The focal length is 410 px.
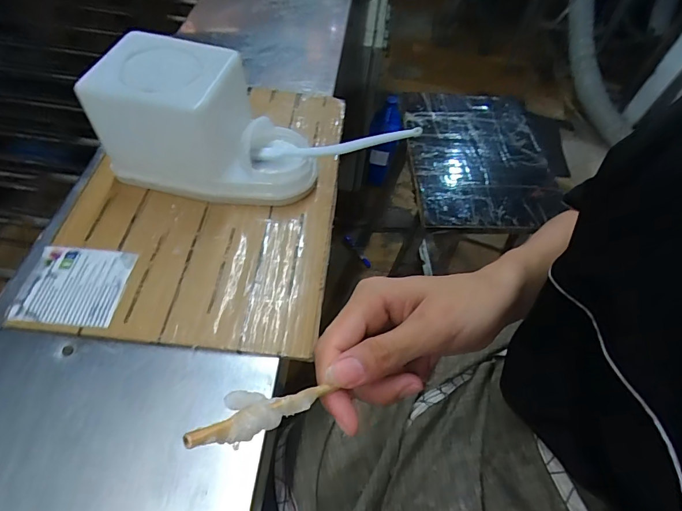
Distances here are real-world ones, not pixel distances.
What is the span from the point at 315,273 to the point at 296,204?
81mm

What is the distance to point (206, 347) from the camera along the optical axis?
322 millimetres

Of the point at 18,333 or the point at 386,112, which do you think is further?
the point at 386,112

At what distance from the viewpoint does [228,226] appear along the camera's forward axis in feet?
1.272

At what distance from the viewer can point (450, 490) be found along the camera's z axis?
39.9 cm

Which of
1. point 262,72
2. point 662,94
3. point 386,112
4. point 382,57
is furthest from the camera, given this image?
point 662,94

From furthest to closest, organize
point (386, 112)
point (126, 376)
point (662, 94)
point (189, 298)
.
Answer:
point (662, 94) → point (386, 112) → point (189, 298) → point (126, 376)

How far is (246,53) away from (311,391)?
0.529 metres

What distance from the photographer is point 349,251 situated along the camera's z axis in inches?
55.17

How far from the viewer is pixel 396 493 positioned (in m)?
0.406

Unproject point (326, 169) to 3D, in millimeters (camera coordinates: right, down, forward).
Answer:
(-16, -91, 433)

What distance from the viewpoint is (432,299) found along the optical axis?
222 millimetres

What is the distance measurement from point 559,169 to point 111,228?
1.851 metres

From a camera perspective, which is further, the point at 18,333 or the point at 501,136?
the point at 501,136

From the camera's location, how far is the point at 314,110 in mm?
508

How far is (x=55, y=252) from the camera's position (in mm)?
355

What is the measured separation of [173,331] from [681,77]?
7.197 ft

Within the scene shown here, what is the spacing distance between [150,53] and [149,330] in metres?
0.237

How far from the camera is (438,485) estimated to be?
15.82 inches

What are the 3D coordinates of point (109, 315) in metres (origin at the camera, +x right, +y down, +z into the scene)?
(-0.185, 0.048, 0.327)

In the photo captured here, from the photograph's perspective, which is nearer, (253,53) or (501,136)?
(253,53)

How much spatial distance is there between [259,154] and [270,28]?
1.084ft

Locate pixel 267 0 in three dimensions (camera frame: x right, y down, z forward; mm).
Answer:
(-120, -418, 671)
